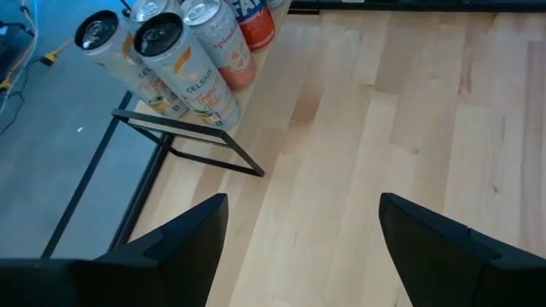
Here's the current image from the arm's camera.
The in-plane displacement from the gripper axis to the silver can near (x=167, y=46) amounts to 11.2 centimeters to the left and 6.4 centimeters up.
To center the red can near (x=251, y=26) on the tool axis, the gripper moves 4.5 centimeters to the left and 9.5 centimeters up.
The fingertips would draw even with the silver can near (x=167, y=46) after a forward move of 18.1 centimeters.
